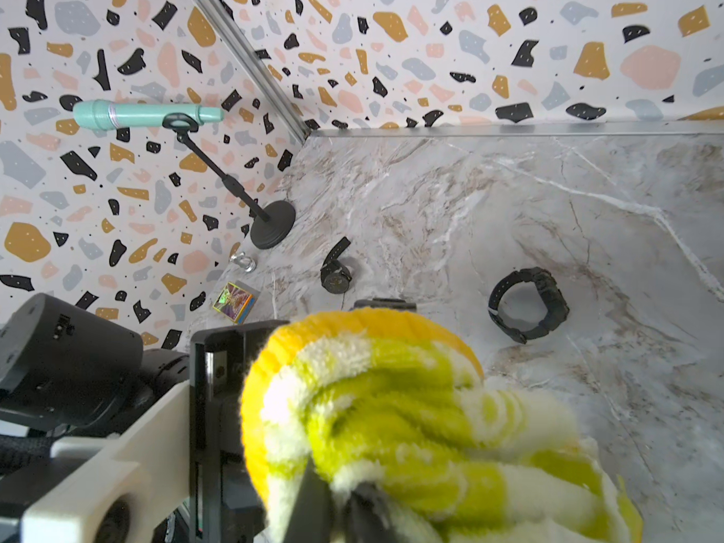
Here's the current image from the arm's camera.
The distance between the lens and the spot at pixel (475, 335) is 0.456 m.
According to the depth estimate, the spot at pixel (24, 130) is 0.530 m from the camera.
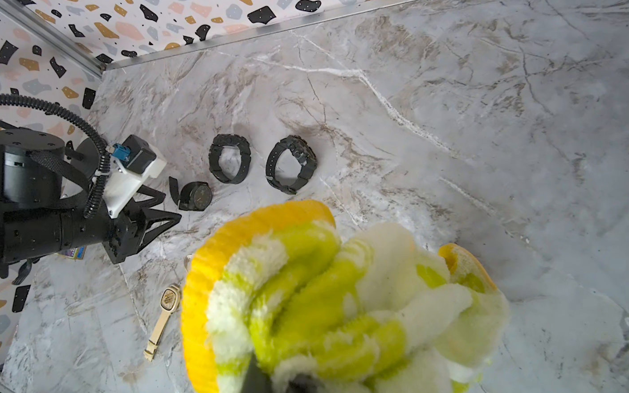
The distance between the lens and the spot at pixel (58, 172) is 0.270 m.
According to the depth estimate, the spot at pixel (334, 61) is 0.506 m from the camera.
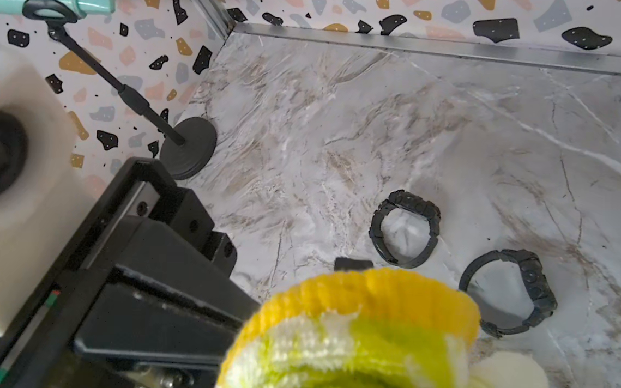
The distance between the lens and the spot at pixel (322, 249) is 0.469 m.
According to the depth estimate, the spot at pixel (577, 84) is 0.440 m from the camera.
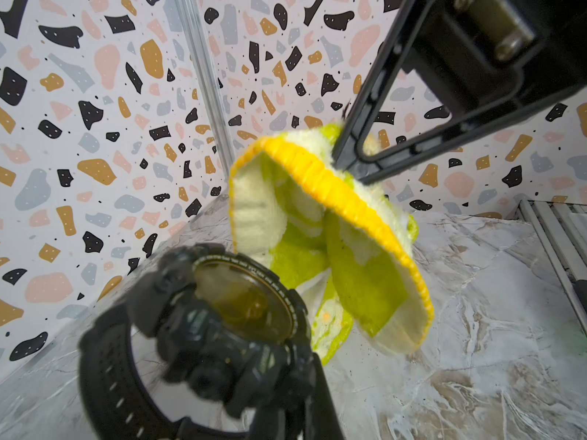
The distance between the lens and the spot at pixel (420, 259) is 0.438 m.
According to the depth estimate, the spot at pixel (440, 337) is 0.326 m from the camera.
